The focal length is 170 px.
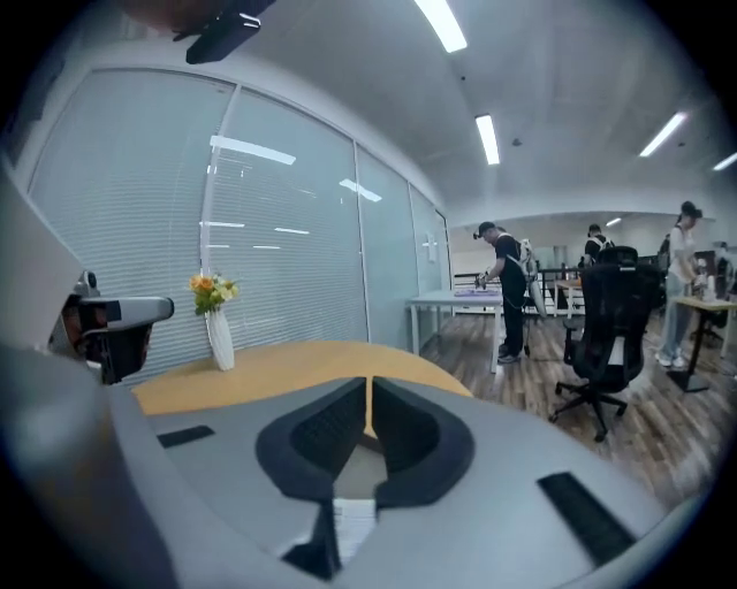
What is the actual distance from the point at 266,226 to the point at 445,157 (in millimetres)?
3438

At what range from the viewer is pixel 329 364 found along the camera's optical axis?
1.740 ft

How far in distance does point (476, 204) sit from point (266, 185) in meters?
3.748

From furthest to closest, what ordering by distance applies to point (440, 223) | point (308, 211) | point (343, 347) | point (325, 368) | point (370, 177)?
point (440, 223) > point (370, 177) > point (308, 211) > point (343, 347) > point (325, 368)

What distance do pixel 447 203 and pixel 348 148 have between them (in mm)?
2897

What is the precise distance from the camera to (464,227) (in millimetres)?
3354

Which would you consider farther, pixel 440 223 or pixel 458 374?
pixel 440 223

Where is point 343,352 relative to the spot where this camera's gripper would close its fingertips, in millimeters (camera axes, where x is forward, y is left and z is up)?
(515, 95, -162)

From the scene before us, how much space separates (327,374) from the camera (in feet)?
1.526

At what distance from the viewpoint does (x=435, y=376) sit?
1.293 feet

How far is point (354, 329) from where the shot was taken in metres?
1.268

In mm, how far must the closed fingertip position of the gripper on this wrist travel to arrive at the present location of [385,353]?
499

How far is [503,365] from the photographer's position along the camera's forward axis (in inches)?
55.57

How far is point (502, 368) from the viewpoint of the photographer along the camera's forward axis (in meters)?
1.362

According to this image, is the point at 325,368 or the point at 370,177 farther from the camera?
the point at 370,177

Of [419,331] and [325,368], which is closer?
[325,368]

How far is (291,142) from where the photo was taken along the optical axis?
84.9 centimetres

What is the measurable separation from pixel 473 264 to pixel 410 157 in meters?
3.224

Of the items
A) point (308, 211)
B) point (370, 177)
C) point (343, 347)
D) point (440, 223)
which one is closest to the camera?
point (343, 347)

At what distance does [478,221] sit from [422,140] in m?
1.895

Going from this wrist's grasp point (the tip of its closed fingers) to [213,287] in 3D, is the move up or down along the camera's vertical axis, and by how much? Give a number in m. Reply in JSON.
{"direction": "up", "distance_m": 0.075}

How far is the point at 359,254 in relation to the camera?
133.0 centimetres

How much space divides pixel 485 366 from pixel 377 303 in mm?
1266

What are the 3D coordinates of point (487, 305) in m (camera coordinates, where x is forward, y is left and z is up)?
(1.359, -1.023, -0.094)

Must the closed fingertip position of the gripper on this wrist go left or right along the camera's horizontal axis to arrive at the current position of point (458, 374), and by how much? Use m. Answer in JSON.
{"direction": "right", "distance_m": 0.830}

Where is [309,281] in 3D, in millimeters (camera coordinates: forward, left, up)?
(996, 368, 80)

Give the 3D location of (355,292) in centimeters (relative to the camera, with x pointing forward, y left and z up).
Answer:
(128.7, 11.9, 1.4)
